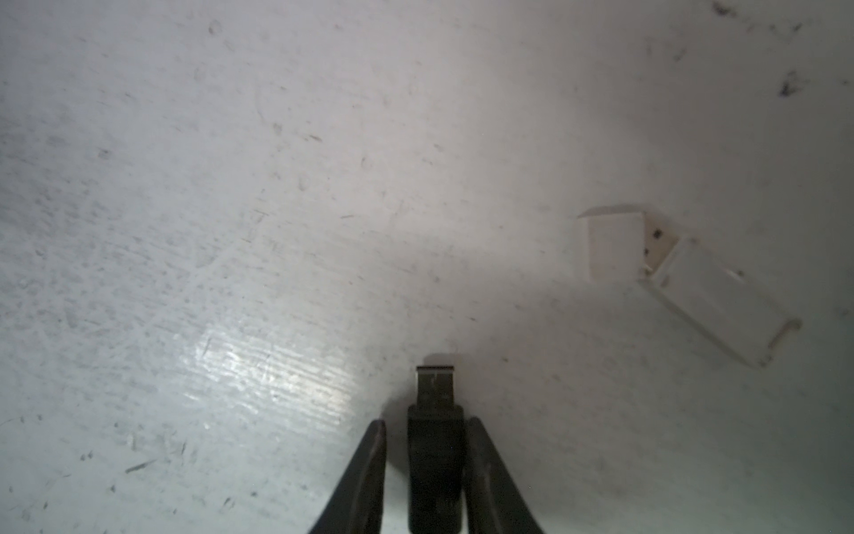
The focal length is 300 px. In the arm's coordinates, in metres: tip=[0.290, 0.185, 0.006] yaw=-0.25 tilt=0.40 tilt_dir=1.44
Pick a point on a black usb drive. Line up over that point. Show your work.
Black usb drive: pixel (435, 444)
Going straight down, the gripper lands at: (425, 435)
Error right in the picture: about 0.003 m
Error up in the picture: about 0.002 m
Picture right, in the arm's axes = (cos(yaw), sin(yaw)) = (cos(-0.25), sin(-0.25)) = (0.969, -0.247)
Picture up, in the arm's axes = (-sin(yaw), cos(yaw)) = (0.247, 0.969)
Move = error right * picture right + error up * picture up = 0.003 * (0.969, -0.247) + 0.002 * (0.247, 0.969) = (0.003, 0.001) m
New position = tip + move = (0.290, 0.185) + (0.003, 0.001) = (0.293, 0.186) m
Length of the move = sqrt(0.003^2 + 0.001^2) = 0.003 m
Already lined up (within 0.02 m)? 0.003 < 0.02, so yes
